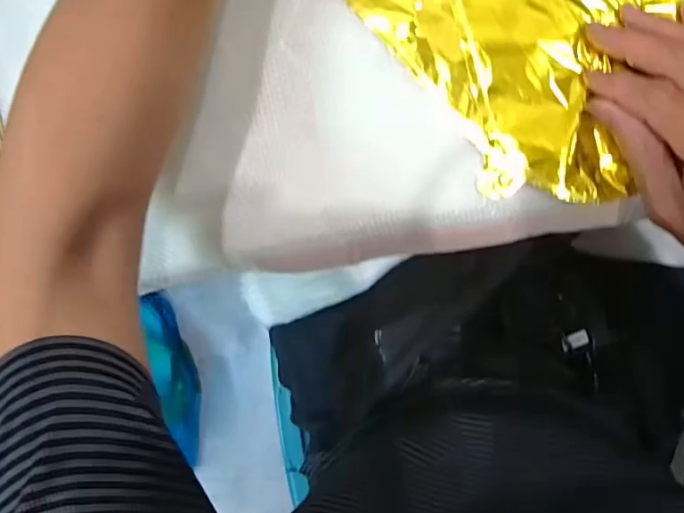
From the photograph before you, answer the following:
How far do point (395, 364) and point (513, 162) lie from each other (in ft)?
0.766

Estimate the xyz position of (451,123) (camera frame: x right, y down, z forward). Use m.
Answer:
(0.053, -0.067, 0.265)

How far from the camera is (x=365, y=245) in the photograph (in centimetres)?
29.8

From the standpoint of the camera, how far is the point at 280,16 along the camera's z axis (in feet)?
0.917

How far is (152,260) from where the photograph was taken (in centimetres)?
32.2

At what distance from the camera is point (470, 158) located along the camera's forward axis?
0.266 m

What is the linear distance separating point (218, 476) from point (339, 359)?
2.393 feet

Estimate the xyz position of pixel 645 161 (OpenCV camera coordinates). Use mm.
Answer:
(141, -47, 228)

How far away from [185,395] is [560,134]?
2.993 feet

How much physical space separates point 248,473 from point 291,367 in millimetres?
615

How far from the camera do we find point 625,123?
0.746 ft

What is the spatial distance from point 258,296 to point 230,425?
60.5cm

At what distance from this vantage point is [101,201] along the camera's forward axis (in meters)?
0.203

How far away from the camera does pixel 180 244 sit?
314 mm

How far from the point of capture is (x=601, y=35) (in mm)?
235

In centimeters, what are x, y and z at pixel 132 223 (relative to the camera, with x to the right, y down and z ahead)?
(-9.1, -1.5, 22.7)

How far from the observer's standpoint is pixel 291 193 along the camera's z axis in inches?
11.49
